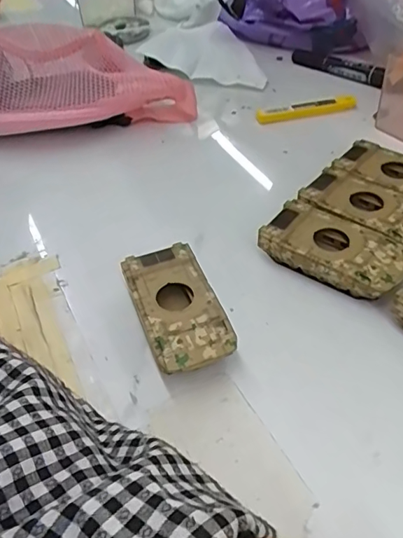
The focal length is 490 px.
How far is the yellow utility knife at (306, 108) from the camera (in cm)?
50.7
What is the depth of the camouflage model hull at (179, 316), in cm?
32.1
